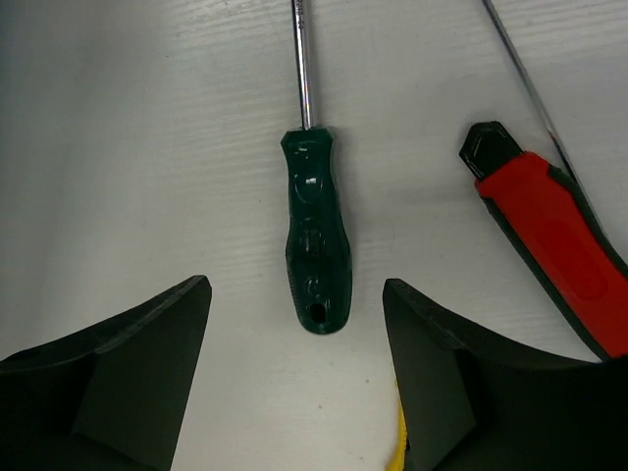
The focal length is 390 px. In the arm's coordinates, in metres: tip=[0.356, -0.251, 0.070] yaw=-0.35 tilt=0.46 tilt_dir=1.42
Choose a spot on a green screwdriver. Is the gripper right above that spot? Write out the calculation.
Green screwdriver: pixel (317, 247)
Going straight down, the gripper lands at: (302, 261)
Offset right in the image ~ 0.006 m
Offset up in the image ~ 0.007 m
Image right, in the arm's axes = (cos(yaw), sin(yaw)) = (cos(-0.35), sin(-0.35)) = (0.939, -0.343)
Image up, in the arm's axes = (-sin(yaw), cos(yaw)) = (0.343, 0.939)
Move = offset right * image right + offset up * image up = 0.006 * (0.939, -0.343) + 0.007 * (0.343, 0.939) = (0.008, 0.005) m
New position = tip + move = (0.356, -0.251) + (0.008, 0.005) = (0.364, -0.246) m
Length of the move = sqrt(0.008**2 + 0.005**2) = 0.009 m
Lined up (within 0.02 m)? 0.009 < 0.02, so yes
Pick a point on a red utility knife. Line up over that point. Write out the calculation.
Red utility knife: pixel (535, 201)
Going straight down, the gripper lands at: (302, 261)
Offset right in the image ~ 0.092 m
Offset up in the image ~ 0.030 m
Image right, in the arm's axes = (cos(yaw), sin(yaw)) = (cos(-0.35), sin(-0.35)) = (0.939, -0.343)
Image up, in the arm's axes = (-sin(yaw), cos(yaw)) = (0.343, 0.939)
Move = offset right * image right + offset up * image up = 0.092 * (0.939, -0.343) + 0.030 * (0.343, 0.939) = (0.097, -0.003) m
New position = tip + move = (0.356, -0.251) + (0.097, -0.003) = (0.453, -0.254) m
Length of the move = sqrt(0.097**2 + (-0.003)**2) = 0.097 m
Lined up to begin with (within 0.02 m)? 0.097 >= 0.02, so no
